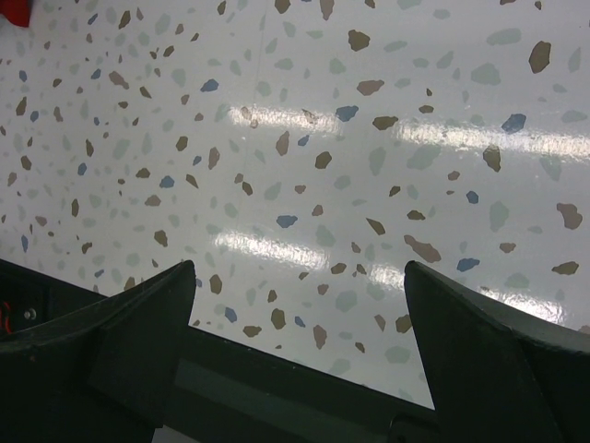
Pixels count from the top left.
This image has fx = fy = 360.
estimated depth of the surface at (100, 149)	39.0 cm
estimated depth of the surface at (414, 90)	27.2 cm
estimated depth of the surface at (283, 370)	32.6 cm
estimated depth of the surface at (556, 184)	24.3 cm
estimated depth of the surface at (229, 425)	34.8 cm
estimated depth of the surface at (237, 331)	34.3 cm
